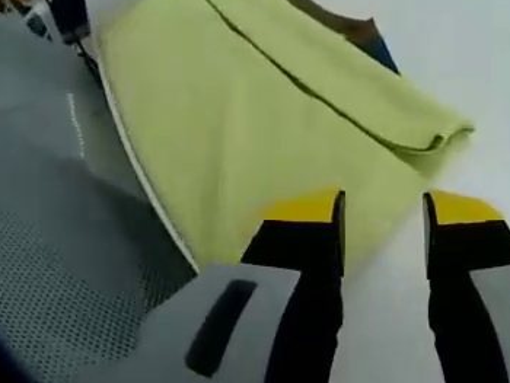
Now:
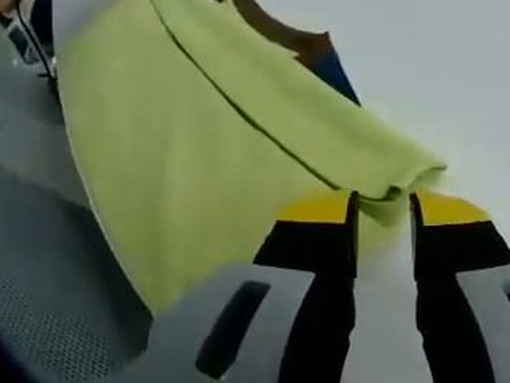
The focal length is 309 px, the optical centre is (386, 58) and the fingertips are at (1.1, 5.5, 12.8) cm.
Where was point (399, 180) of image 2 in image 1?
[439, 131]
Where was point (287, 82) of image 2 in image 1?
[339, 58]
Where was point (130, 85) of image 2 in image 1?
[183, 62]
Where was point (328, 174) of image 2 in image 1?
[378, 131]
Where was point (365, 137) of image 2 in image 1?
[408, 101]
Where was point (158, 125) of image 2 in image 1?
[213, 98]
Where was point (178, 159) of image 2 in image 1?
[236, 125]
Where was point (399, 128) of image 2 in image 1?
[435, 97]
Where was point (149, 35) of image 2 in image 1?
[200, 19]
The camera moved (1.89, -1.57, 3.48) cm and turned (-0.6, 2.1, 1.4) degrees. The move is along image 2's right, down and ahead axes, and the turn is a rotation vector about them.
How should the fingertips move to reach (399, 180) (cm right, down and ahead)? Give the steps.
In image 1: (439, 131)
Lens distortion: small
Corrected for the turn = (439, 131) rotated by (0.6, -2.1, -1.4) degrees = (429, 126)
Shift in y = 126 - 180 = -54 px
Pixels from centre = 126 - 58 = 68 px
Depth = (focal length × move down - pixels from centre × move ahead) / shift = (309 × (-1.57) - 68 × 3.48) / (-54) = (-485.13 - 236.64) / (-54) = -721.77 / (-54) = 13.4 cm
Right of the camera ≈ 0.6 cm
Down from the camera ≈ 5.6 cm
Offset = (right, down, depth) - fingertips = (0.6, 5.6, 13.4) - (1.1, 5.5, 12.8) = (-0.5, 0.1, 0.6) cm
Would the fingertips close on that exact spot? maybe
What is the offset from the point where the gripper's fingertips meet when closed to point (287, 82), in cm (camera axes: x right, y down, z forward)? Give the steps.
In image 1: (339, 58)
Lens distortion: too large to triangulate
Depth by eye ≈ 18.1 cm
Right of the camera ≈ -6.0 cm
Down from the camera ≈ 1.5 cm
Offset = (right, down, depth) - fingertips = (-6.0, 1.5, 18.1) - (1.1, 5.5, 12.8) = (-7.1, -4.0, 5.3) cm
Would the fingertips close on that exact spot? no
